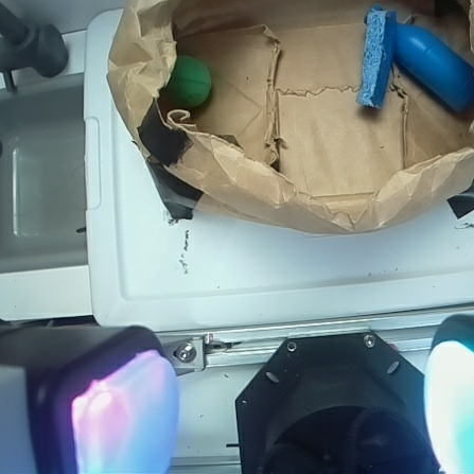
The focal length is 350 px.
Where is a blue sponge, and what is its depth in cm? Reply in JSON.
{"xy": [375, 57], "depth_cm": 25.7}
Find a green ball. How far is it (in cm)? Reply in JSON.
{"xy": [190, 82], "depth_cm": 26.5}
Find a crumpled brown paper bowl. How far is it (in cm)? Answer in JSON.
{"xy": [315, 208], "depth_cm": 15.9}
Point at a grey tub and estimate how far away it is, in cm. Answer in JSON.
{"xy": [18, 177], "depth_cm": 36.0}
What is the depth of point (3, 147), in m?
0.36
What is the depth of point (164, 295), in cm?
28.4
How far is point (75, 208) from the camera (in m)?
0.35
